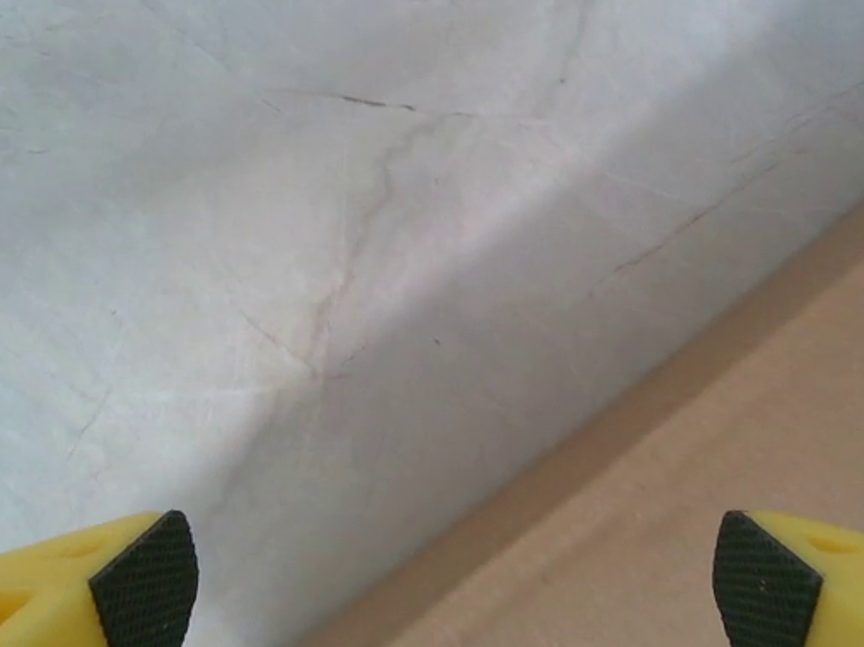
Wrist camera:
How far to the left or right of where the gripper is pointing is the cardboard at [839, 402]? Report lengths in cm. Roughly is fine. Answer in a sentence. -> Taken left-right from the claw, the cardboard at [839, 402] is located 8 cm right.
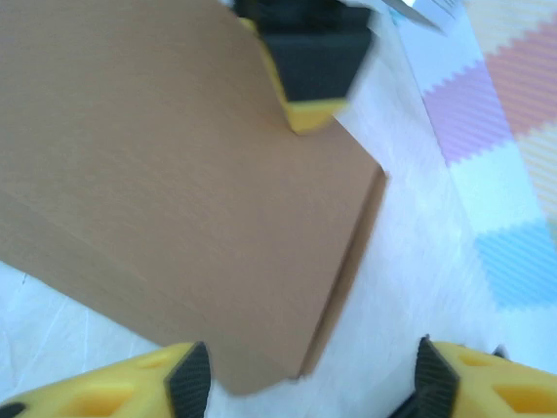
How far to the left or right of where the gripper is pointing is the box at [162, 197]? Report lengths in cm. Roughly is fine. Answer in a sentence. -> Taken left-right from the claw, the box at [162, 197] is located 7 cm left.
